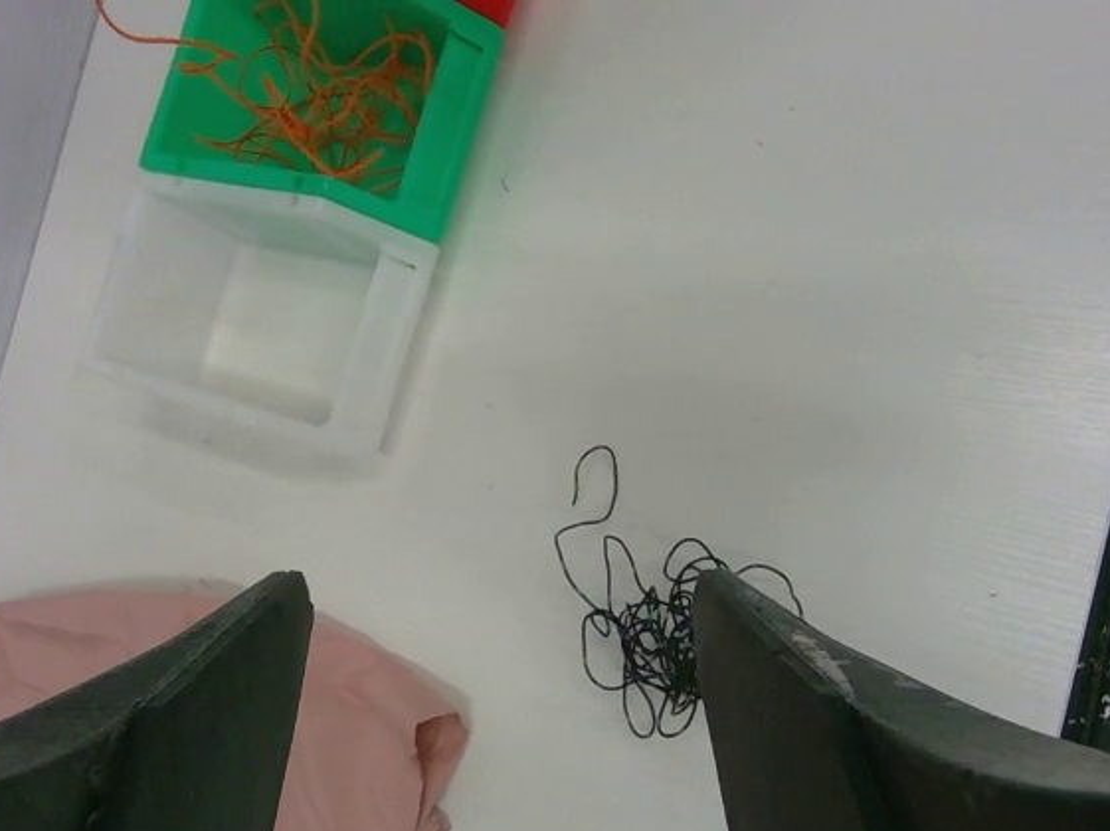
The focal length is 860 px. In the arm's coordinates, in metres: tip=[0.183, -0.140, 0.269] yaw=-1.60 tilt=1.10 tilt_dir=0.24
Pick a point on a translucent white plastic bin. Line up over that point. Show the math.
Translucent white plastic bin: pixel (266, 287)
Where the gripper would land: (775, 600)
Error right in the image ≈ -0.296 m
Error up in the image ≈ 0.196 m
Image right, in the arm's axes = (cos(yaw), sin(yaw)) = (cos(-1.60), sin(-1.60)) = (-0.029, -1.000)
Image up, in the arm's axes = (-sin(yaw), cos(yaw)) = (1.000, -0.029)
Move = error right × image right + error up × image up = -0.296 × (-0.029, -1.000) + 0.196 × (1.000, -0.029) = (0.205, 0.290) m
Goal = tip + move = (0.183, -0.140) + (0.205, 0.290) = (0.388, 0.150) m
Length of the move = √(0.205² + 0.290²) = 0.355 m
Lined up to begin with (within 0.02 m)? 0.355 ≥ 0.02, so no
